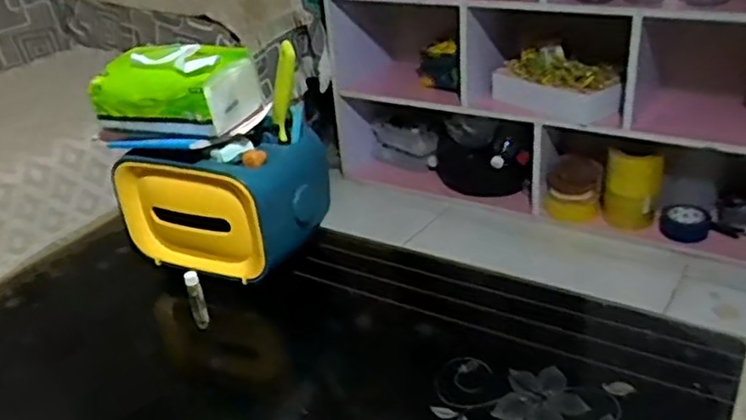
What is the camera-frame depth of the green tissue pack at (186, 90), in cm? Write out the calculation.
Opposite edges: (89, 84), (264, 96)
Physical size across the view ≈ 17.9 cm
Apparent size = sqrt((264 - 89)^2 + (96 - 84)^2) = 175 px
Focal length ≈ 680 px
Depth = focal length * physical size / apparent size = 680 * 17.9 / 175 = 69.6 cm
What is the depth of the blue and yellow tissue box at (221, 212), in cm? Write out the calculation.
Opposite edges: (117, 203), (330, 203)
Physical size across the view ≈ 23.8 cm
Apparent size = 330 - 117 = 213 px
Depth = focal length * physical size / apparent size = 680 * 23.8 / 213 = 76.0 cm
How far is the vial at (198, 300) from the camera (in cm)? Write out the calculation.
Opposite edges: (189, 270), (204, 329)
Physical size across the view ≈ 6.1 cm
Apparent size = sqrt((204 - 189)^2 + (329 - 270)^2) = 61 px
Depth = focal length * physical size / apparent size = 680 * 6.1 / 61 = 68.0 cm
